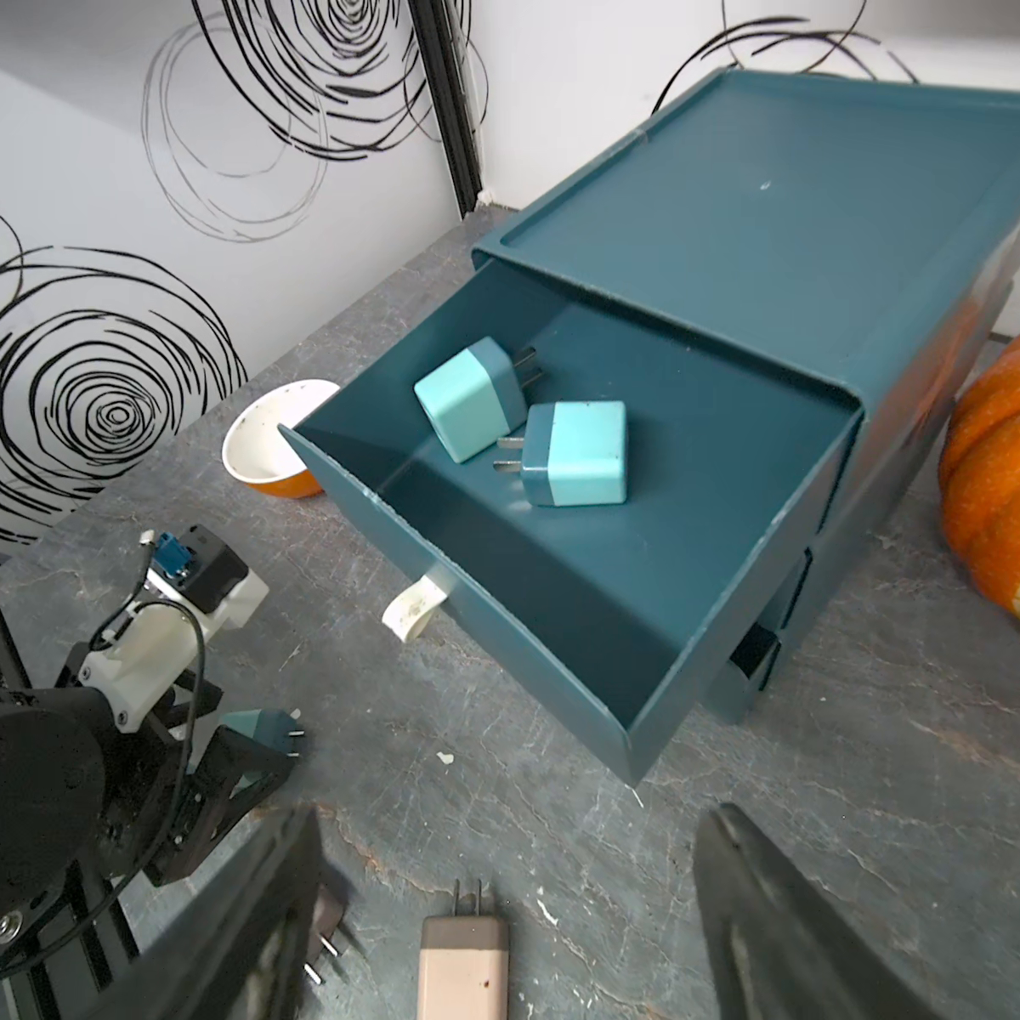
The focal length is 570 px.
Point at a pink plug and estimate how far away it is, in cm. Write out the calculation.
Pixel: (463, 968)
Endpoints: (421, 950), (508, 954)
Apparent span = √((508 − 421)² + (954 − 950)²) = 87 px
Physical span ≈ 4.3 cm
Distance = focal length × physical span / apparent span = 570 × 4.3 / 87 = 28.2 cm
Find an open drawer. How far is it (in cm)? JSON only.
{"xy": [589, 636], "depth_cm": 22.4}
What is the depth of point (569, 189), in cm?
28.7
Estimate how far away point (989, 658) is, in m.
0.329
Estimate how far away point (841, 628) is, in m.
0.357
